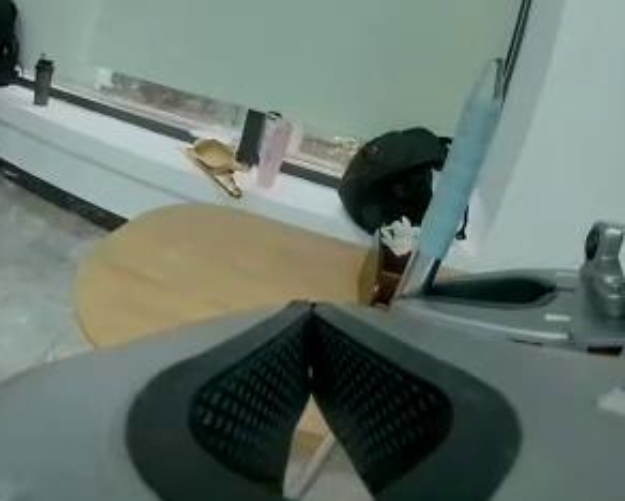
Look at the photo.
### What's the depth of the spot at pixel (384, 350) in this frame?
Around 9.1 cm

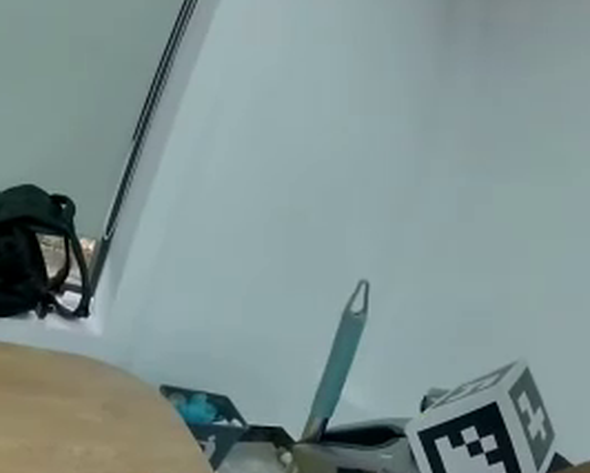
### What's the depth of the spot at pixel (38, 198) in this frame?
Around 70.4 cm

